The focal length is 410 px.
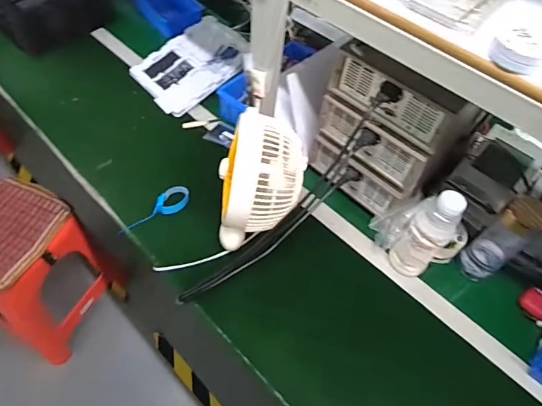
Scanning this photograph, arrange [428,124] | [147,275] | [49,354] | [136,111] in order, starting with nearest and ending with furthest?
1. [428,124]
2. [136,111]
3. [49,354]
4. [147,275]

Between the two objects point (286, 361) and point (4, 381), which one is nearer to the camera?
point (286, 361)

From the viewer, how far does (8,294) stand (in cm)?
104.7

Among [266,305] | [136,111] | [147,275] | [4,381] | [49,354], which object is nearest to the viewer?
[266,305]

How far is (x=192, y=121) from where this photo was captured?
99.1 cm

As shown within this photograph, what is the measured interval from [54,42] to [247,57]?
721 mm

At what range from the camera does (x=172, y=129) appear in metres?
0.995

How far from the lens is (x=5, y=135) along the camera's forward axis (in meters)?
1.751

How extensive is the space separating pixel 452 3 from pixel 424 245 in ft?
1.297

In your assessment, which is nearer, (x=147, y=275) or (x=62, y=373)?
(x=147, y=275)

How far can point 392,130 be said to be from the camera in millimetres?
726

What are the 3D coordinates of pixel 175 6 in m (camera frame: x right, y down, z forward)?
(-0.309, -0.632, 1.271)

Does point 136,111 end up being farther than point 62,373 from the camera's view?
No

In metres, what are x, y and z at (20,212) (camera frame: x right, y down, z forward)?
(-0.701, 0.025, 1.119)

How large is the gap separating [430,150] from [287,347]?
0.410 meters

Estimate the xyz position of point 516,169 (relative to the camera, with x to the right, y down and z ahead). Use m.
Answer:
(0.503, -0.070, 0.857)

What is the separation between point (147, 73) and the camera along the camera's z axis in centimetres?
106.4

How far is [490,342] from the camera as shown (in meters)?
0.733

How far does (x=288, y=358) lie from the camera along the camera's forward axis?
2.351 ft

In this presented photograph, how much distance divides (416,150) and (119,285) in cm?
122.1

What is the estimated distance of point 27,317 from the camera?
1.117m

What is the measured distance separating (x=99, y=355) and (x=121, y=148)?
128.8 cm

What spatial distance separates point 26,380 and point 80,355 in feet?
0.745
